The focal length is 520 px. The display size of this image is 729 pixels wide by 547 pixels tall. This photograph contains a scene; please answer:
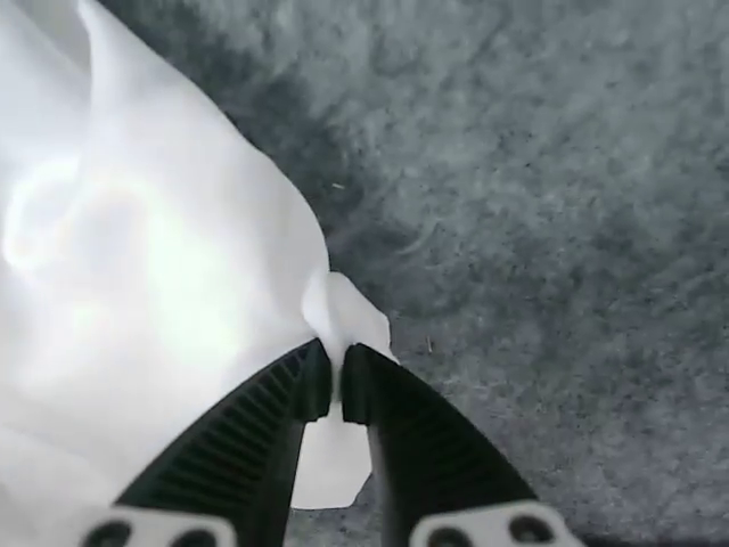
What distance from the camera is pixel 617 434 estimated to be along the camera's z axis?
0.171m

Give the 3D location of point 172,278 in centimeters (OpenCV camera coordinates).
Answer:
(-5.1, 0.3, 14.3)

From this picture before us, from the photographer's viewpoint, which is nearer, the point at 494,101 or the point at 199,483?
the point at 199,483

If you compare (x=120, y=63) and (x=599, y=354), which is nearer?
(x=120, y=63)

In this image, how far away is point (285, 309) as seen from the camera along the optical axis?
0.141m

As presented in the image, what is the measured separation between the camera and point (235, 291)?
14.1cm

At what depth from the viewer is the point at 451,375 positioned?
0.535 ft

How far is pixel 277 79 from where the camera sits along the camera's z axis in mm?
127

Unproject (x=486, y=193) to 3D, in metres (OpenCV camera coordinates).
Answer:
(0.034, -0.020, 0.137)

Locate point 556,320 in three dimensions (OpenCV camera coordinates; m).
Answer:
(0.058, 0.015, 0.153)

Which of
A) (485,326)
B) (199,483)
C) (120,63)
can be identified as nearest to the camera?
(199,483)

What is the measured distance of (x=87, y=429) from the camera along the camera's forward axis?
170 mm

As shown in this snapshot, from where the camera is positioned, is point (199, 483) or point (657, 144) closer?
point (199, 483)

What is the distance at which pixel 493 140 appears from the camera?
131mm

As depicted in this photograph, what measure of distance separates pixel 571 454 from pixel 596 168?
9.8 cm

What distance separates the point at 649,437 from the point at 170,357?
15.6 centimetres

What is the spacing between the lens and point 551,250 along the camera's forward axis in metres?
0.143

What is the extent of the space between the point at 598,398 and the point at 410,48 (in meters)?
0.120

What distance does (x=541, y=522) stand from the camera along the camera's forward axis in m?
0.073

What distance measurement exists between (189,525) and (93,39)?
104 mm

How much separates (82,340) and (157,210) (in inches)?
2.03

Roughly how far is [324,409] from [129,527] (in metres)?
0.059

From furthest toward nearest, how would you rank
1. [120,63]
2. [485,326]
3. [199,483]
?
[485,326] > [120,63] > [199,483]
